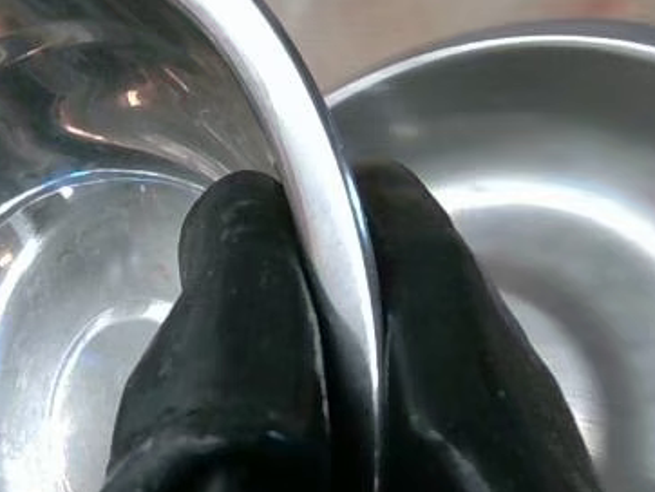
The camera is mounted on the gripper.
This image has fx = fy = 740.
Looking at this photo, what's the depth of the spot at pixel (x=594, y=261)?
16.4 centimetres
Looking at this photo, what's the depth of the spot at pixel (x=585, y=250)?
16.6 centimetres
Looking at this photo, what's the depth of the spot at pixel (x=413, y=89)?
19.4 centimetres
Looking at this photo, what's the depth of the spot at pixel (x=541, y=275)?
17.0 centimetres
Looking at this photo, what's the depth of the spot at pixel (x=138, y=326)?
13.0 centimetres
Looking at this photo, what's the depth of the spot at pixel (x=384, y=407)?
6.0 centimetres
